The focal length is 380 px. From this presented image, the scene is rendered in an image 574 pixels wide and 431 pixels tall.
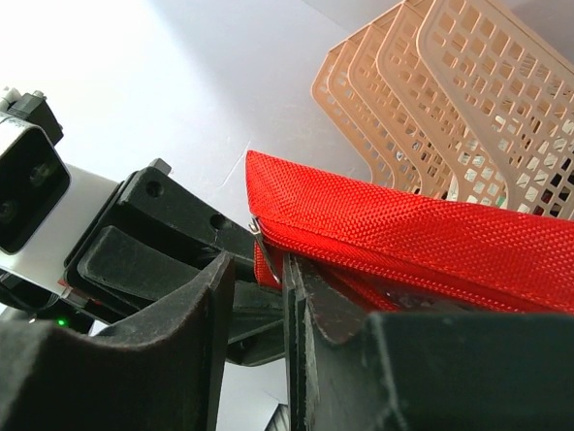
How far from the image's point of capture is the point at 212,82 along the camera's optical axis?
67.5 cm

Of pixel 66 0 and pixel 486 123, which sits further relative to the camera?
pixel 66 0

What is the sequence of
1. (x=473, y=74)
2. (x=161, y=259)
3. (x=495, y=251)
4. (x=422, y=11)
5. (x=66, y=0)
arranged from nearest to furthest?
(x=495, y=251)
(x=161, y=259)
(x=473, y=74)
(x=422, y=11)
(x=66, y=0)

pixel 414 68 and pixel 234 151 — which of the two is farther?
pixel 234 151

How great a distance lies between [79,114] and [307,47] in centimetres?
41.9

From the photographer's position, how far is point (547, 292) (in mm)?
106

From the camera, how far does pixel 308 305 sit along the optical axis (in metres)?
0.089

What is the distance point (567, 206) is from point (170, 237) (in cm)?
45.4

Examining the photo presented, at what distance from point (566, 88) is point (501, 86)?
82 mm

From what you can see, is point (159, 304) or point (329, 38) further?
point (329, 38)

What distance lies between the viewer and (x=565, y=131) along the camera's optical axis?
0.418 metres

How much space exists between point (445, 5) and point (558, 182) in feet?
0.776

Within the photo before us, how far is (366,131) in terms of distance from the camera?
61.7 cm

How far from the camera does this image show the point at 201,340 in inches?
2.93

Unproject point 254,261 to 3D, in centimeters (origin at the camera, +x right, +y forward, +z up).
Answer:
(-1.4, 16.2, -2.0)

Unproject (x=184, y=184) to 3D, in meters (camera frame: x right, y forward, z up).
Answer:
(-0.188, 0.697, 0.056)

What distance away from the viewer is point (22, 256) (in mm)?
152

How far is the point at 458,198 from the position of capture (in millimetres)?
491

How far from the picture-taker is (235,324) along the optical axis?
17.1cm

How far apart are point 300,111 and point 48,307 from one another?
1.873 feet

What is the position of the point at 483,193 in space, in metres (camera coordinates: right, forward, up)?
(0.254, 0.497, 0.028)

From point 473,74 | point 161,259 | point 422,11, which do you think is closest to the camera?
point 161,259

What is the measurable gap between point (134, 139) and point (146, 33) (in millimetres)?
179
